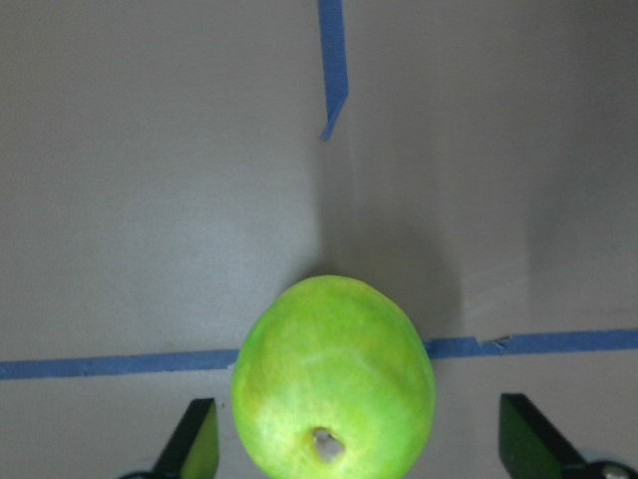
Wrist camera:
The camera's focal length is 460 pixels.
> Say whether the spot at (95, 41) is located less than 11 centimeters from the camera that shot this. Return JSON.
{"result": false}
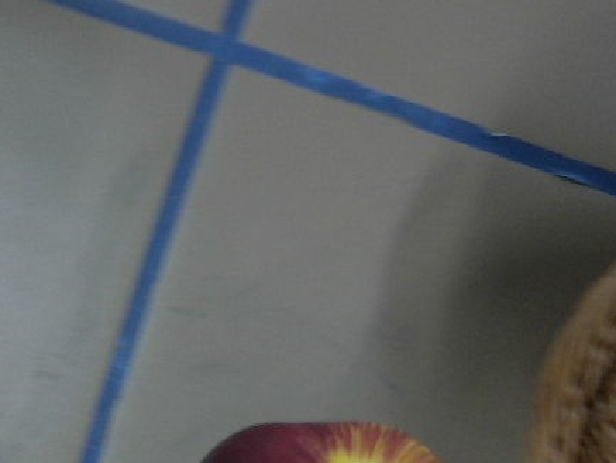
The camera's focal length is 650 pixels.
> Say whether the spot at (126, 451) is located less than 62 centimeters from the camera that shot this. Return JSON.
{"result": true}
